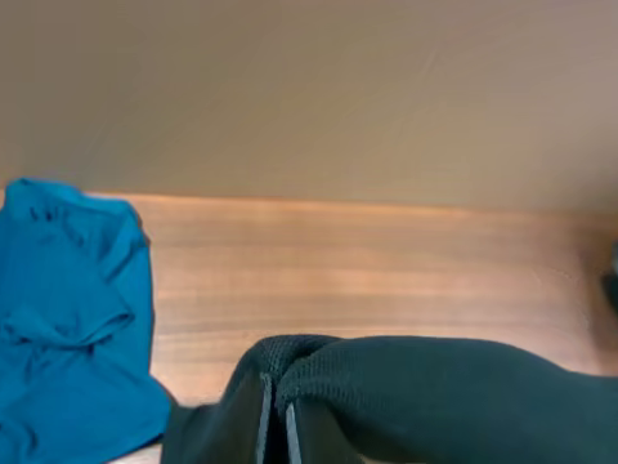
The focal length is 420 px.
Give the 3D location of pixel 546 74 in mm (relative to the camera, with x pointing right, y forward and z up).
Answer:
(299, 543, 199)

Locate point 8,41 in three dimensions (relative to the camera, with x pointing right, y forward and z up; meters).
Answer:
(-0.333, 0.438, 0.211)

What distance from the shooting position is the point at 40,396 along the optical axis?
0.458 metres

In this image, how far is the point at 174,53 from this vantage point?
471 mm

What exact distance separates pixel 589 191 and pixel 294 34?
0.611 metres

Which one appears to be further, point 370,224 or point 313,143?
point 370,224

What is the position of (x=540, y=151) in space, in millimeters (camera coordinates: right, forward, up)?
(358, 668, 125)

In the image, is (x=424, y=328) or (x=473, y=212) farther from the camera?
(x=473, y=212)

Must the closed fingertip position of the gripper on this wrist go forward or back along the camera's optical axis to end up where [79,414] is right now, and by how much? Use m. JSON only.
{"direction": "forward", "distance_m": 0.364}

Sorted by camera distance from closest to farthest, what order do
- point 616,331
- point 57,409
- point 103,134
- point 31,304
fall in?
point 57,409 < point 31,304 < point 103,134 < point 616,331

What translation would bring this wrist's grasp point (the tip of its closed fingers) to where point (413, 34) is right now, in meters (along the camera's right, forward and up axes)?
(0.125, 0.385, 0.258)

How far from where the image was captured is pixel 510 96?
568 mm

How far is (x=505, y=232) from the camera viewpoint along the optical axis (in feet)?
2.516

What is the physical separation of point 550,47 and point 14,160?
0.733 metres

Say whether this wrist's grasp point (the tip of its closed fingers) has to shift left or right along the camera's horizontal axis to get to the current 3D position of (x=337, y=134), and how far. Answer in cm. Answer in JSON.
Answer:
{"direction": "right", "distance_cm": 4.8}

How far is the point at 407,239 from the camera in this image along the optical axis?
716 millimetres

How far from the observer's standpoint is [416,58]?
0.507 meters

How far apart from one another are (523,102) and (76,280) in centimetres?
64.8

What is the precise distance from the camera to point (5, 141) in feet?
1.818

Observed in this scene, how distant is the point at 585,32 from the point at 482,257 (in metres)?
0.353

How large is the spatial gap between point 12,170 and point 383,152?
0.563 m

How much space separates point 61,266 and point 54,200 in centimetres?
12.2

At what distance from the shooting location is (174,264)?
1.996ft

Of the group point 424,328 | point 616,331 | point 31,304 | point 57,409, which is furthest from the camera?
point 616,331

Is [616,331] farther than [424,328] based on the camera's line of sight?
Yes

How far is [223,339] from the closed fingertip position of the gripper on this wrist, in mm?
486

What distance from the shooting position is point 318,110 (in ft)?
1.834
